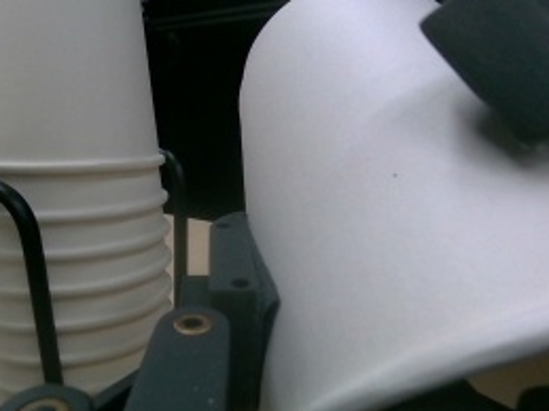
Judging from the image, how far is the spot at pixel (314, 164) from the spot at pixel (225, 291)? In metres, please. 0.03 metres
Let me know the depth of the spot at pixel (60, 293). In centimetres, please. 16 centimetres
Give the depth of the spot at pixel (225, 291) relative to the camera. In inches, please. 3 inches
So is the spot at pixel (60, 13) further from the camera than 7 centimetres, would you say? yes
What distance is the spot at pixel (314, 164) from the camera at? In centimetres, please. 9 centimetres
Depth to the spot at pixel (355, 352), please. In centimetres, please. 7 centimetres
